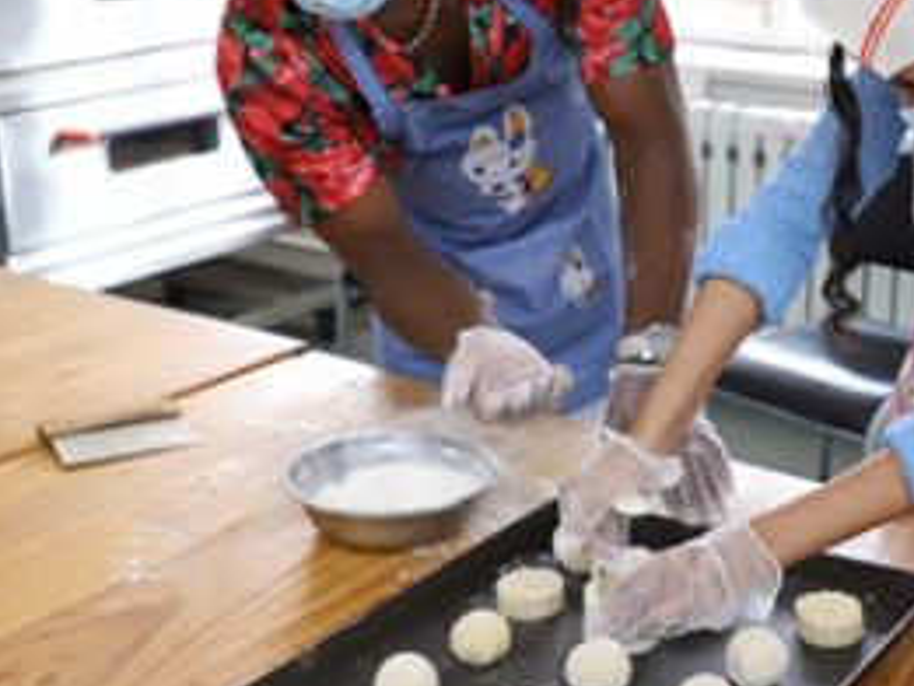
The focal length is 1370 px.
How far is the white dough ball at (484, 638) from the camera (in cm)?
110.0
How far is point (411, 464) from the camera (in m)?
1.36
